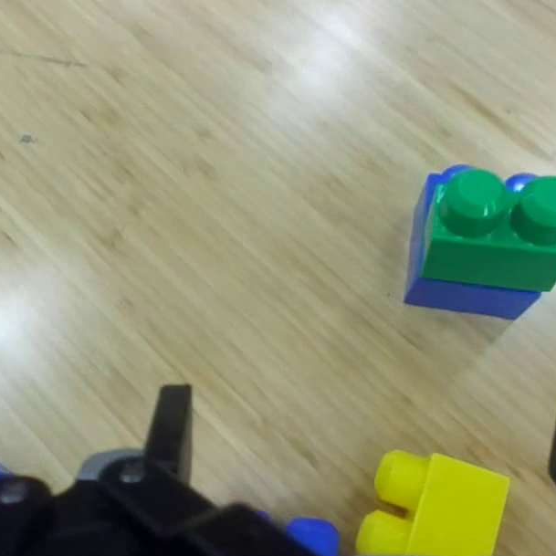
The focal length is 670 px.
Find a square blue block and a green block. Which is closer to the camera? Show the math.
Square blue block: at (462, 298), depth ~ 35.3 cm
Green block: at (502, 238), depth ~ 29.9 cm
Comparison: 29.9 < 35.3
Answer: green block
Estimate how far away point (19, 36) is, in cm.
44.0
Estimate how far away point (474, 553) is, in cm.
30.4
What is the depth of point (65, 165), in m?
0.410
